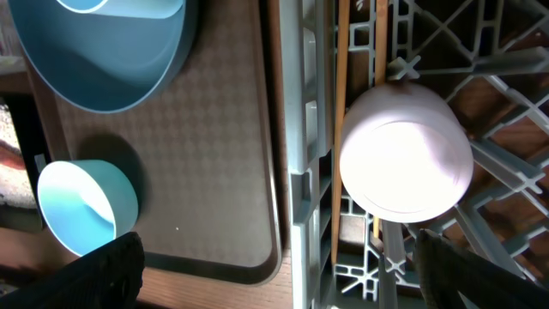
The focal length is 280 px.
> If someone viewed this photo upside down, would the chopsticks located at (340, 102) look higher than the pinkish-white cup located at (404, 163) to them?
No
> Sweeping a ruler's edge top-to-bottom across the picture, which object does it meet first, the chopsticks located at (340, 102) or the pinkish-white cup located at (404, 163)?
The chopsticks
